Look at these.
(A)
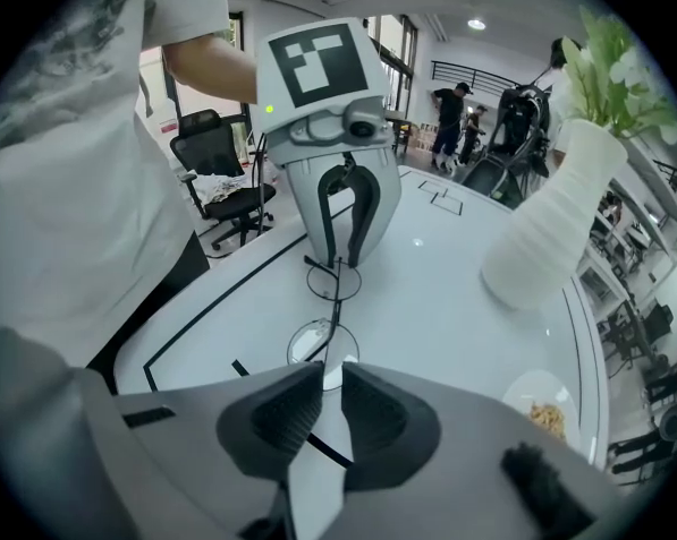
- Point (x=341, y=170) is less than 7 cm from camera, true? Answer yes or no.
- no
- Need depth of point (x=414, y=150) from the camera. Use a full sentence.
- In camera coordinates, point (x=414, y=150) has a depth of 351.1 cm.
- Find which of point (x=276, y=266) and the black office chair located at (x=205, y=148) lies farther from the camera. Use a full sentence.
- In this photo, of point (x=276, y=266) and the black office chair located at (x=205, y=148), the more distant one is the black office chair located at (x=205, y=148).
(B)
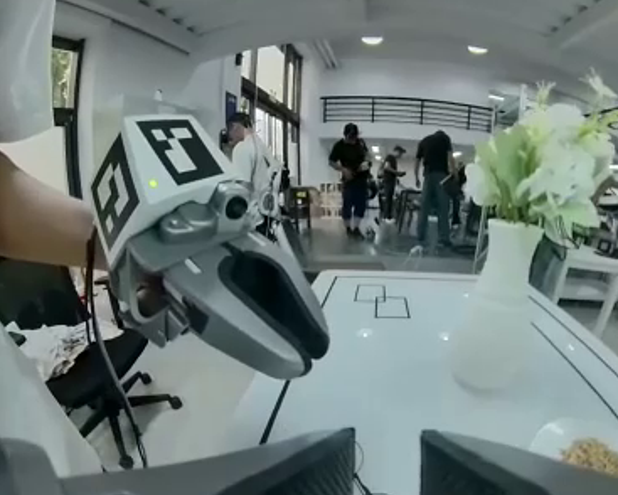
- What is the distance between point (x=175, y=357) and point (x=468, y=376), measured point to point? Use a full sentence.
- Going straight from point (x=175, y=357) to point (x=468, y=376) covers 185.4 cm.
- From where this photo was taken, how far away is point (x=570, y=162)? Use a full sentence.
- The scene depth at point (x=570, y=162) is 12.4 cm.
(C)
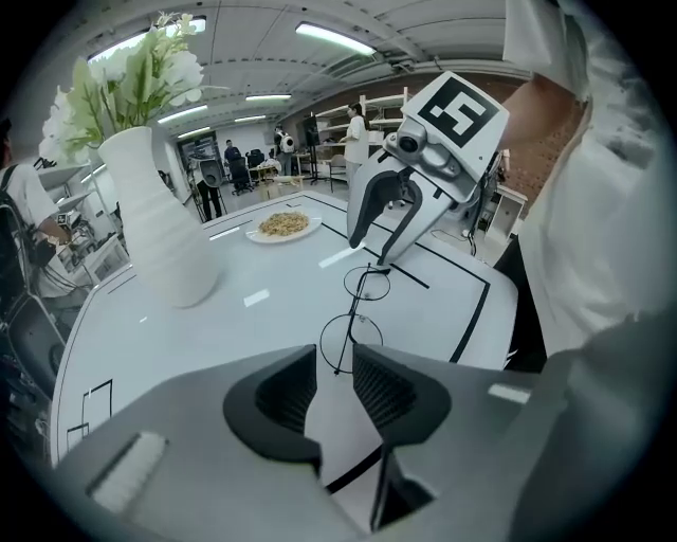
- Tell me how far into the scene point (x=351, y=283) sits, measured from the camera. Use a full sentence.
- The scene depth at point (x=351, y=283) is 18.8 cm.
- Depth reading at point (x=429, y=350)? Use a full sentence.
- Looking through the camera, point (x=429, y=350) is about 12.1 cm away.
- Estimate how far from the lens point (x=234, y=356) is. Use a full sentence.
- The z-distance from the camera to point (x=234, y=356) is 12.4 cm.
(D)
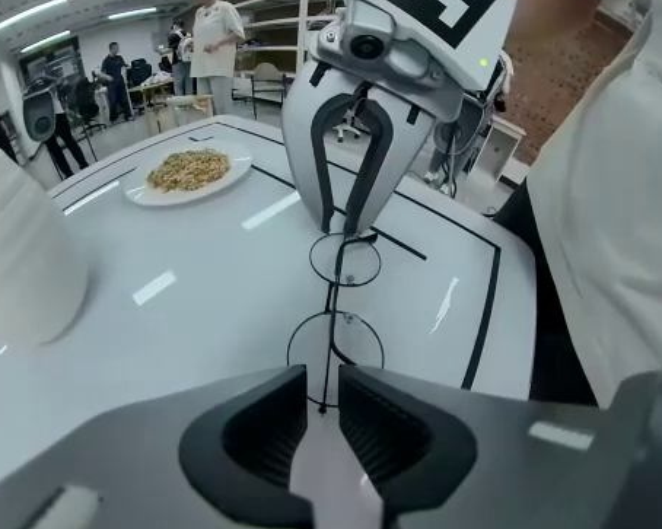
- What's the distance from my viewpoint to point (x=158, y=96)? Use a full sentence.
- The distance between the lens and point (x=158, y=96) is 209.9 cm.
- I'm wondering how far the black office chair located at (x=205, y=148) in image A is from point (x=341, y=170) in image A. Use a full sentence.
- A straight line from point (x=341, y=170) in image A to the black office chair located at (x=205, y=148) in image A would be 147.7 cm long.
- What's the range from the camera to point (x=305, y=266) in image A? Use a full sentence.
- The distance from the camera to point (x=305, y=266) in image A is 18.6 cm.
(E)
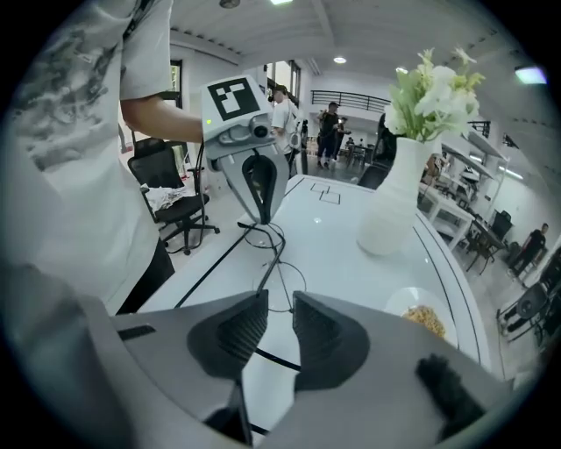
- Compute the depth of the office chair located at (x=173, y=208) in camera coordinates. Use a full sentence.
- In this image, the depth of the office chair located at (x=173, y=208) is roughly 98.1 cm.
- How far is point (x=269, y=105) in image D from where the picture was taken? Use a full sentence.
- In camera coordinates, point (x=269, y=105) in image D has a depth of 325.6 cm.
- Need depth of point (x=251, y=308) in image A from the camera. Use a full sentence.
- The estimated depth of point (x=251, y=308) in image A from the camera is 14.8 cm.
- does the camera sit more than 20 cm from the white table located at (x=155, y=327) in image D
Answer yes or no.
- no
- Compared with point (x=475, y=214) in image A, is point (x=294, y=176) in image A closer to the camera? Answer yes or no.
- yes
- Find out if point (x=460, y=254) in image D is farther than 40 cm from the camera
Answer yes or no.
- no
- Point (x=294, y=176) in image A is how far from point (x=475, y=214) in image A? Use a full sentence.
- distance from point (x=475, y=214) in image A to point (x=294, y=176) in image A is roughly 39.4 cm
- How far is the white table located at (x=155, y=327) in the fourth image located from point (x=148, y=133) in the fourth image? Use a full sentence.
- The Euclidean distance from the white table located at (x=155, y=327) in the fourth image to point (x=148, y=133) in the fourth image measures 371.9 cm.
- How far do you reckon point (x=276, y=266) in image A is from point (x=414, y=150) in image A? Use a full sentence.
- Point (x=276, y=266) in image A and point (x=414, y=150) in image A sit about 485.6 cm from each other.
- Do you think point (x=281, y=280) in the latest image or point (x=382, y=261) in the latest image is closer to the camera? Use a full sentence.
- Measured from the camera, the closer of point (x=281, y=280) in the latest image and point (x=382, y=261) in the latest image is point (x=281, y=280) in the latest image.
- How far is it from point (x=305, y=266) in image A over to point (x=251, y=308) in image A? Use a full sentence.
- The Euclidean distance from point (x=305, y=266) in image A to point (x=251, y=308) in image A measures 7.2 cm.
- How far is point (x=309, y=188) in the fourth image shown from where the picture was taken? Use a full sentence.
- The depth of point (x=309, y=188) in the fourth image shown is 14.0 cm.
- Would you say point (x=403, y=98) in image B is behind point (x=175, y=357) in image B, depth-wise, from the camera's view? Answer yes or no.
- yes
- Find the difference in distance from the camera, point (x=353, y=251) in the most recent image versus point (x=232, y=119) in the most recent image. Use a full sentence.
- Depth-wise, point (x=353, y=251) in the most recent image exceeds point (x=232, y=119) in the most recent image by 11.7 cm.
